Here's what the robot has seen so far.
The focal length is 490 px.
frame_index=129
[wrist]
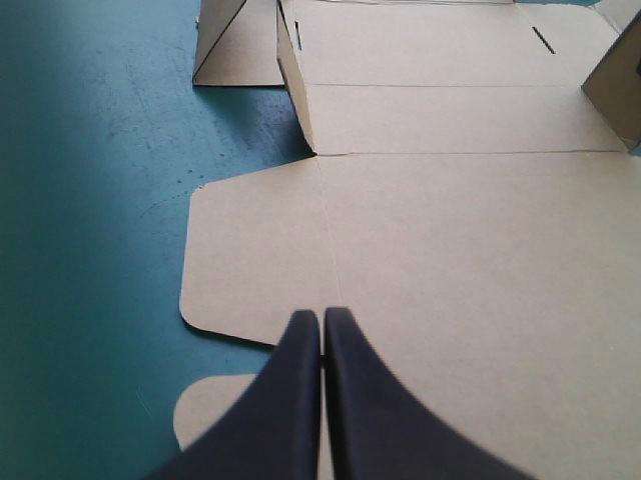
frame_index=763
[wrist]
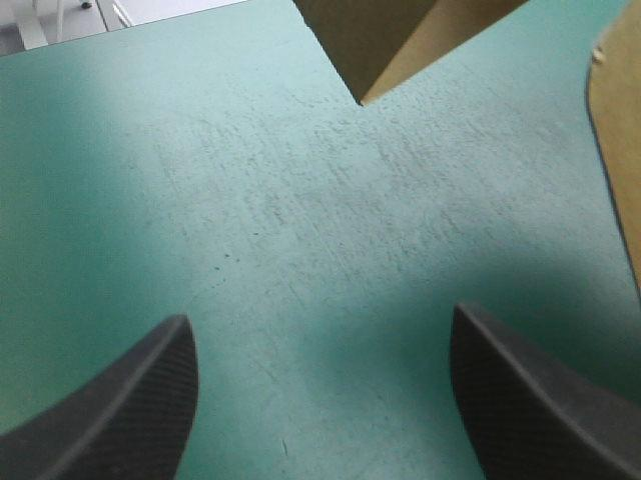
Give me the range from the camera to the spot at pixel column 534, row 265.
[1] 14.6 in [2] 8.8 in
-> 1
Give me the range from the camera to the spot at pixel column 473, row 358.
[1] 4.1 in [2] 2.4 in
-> 1
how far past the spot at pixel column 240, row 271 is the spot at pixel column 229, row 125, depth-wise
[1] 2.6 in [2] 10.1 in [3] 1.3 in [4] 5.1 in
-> 4
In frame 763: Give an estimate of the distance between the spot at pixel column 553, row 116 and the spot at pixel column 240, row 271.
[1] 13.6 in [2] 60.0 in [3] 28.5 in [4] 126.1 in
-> 1
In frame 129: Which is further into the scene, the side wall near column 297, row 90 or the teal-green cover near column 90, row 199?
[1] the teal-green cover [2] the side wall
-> 2
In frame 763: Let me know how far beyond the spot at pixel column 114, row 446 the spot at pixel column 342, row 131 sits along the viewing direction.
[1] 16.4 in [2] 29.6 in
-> 1
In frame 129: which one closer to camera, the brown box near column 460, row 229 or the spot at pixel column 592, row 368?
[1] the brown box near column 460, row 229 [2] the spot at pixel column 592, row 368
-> 2
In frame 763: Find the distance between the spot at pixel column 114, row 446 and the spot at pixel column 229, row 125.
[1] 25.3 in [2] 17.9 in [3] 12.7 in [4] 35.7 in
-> 2
